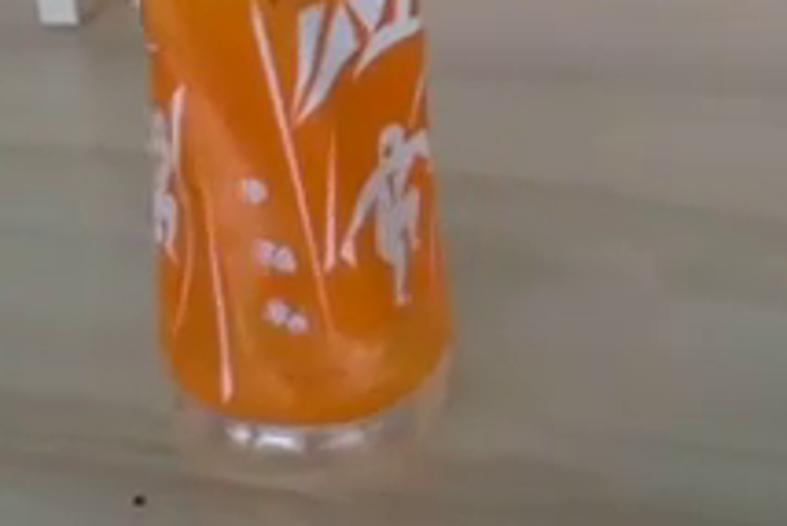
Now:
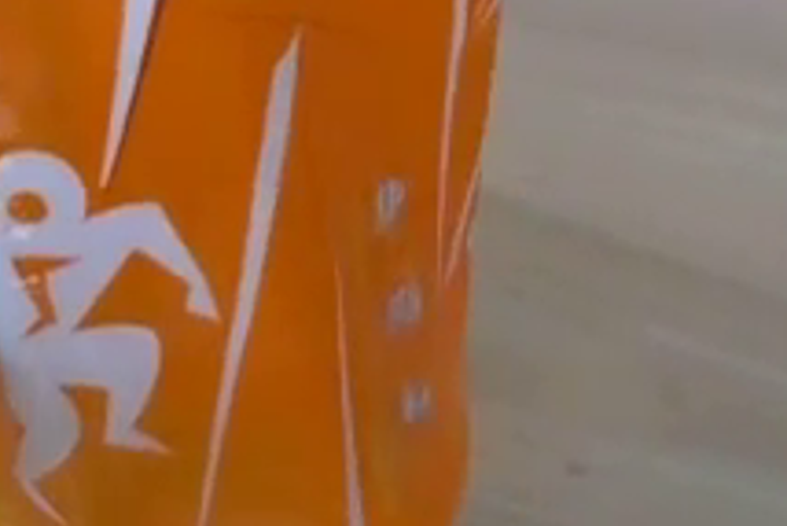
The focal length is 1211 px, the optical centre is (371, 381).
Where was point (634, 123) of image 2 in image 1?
[651, 134]
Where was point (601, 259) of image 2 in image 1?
[642, 213]
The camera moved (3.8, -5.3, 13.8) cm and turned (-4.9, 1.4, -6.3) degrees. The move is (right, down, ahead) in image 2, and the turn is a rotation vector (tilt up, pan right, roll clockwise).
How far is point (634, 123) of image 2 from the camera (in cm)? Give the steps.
Match in image 1: (651, 134)
Lens distortion: small
Without the rotation = (651, 134) rotated by (4.9, -1.4, 6.3) degrees = (657, 57)
Disparity in y = 57 - 123 = -66 px
Pixels from centre = 57 - 381 = -324 px
Depth = (focal length · move down - pixels from centre · move ahead) / disparity = (1211 · (-5.3) - (-324) · 13.8) / (-66) = (-6418.3 - (-4471.2)) / (-66) = -1947.1 / (-66) = 29.5 cm
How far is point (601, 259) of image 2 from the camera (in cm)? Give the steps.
Match in image 1: (642, 213)
Lens distortion: small
Without the rotation = (642, 213) rotated by (4.9, -1.4, 6.3) degrees = (637, 137)
Disparity in y = 137 - 259 = -122 px
Pixels from centre = 137 - 381 = -244 px
Depth = (focal length · move down - pixels from centre · move ahead) / disparity = (1211 · (-5.3) - (-244) · 13.8) / (-122) = (-6418.3 - (-3367.2)) / (-122) = -3051.1 / (-122) = 25.0 cm
